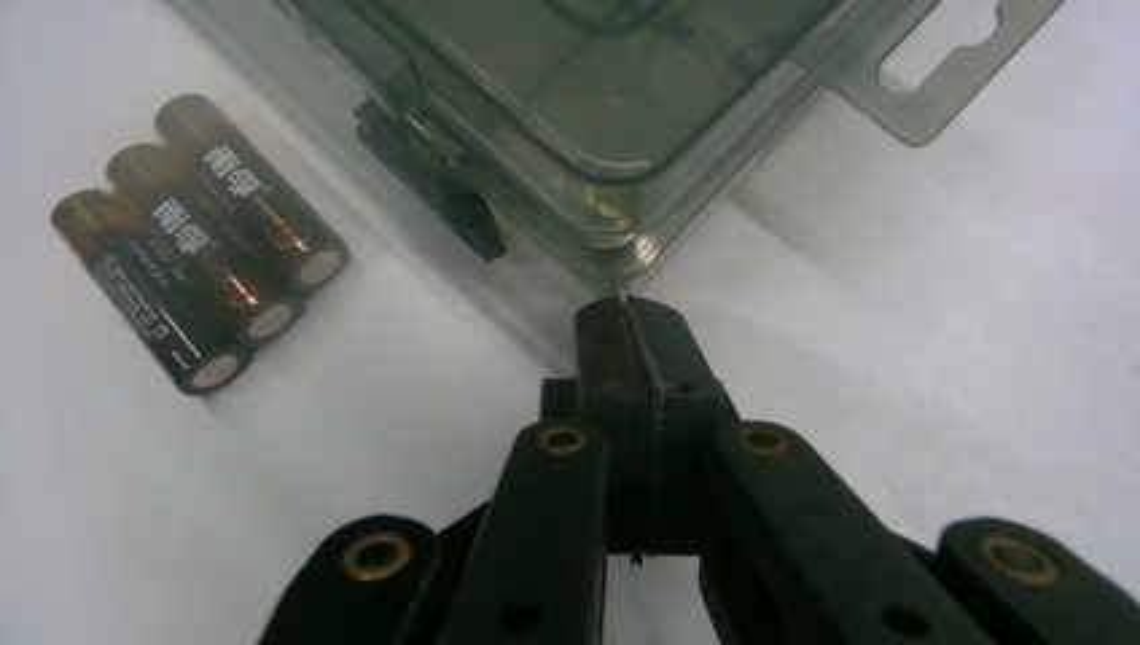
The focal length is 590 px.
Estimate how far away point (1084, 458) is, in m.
0.104
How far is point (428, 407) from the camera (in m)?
0.118
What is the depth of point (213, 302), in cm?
11.2
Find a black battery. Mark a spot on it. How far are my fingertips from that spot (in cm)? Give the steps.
Where the fingertips would meet: pixel (615, 355), depth ~ 11.2 cm
Black battery: pixel (235, 280), depth ~ 11.3 cm
Forward = object depth - fingertip depth = 11.3 - 11.2 = 0.1 cm
Right of the fingertips ~ -7.3 cm
Down from the fingertips ~ -1.4 cm
Total distance = sqrt(forward**2 + right**2 + down**2) = sqrt(0.1**2 + (-7.3)**2 + (-1.4)**2) = 7.4 cm
